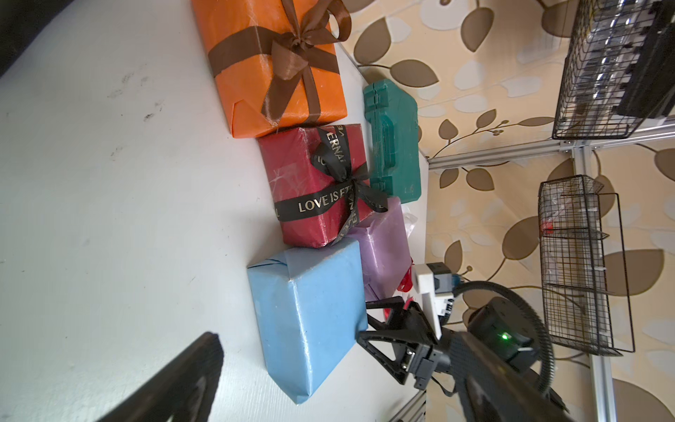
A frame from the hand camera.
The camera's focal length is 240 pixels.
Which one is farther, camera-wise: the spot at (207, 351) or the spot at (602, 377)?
spot at (602, 377)
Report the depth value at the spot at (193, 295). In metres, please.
0.23
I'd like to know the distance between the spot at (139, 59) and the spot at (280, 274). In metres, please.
0.22
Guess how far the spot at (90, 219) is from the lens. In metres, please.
0.18
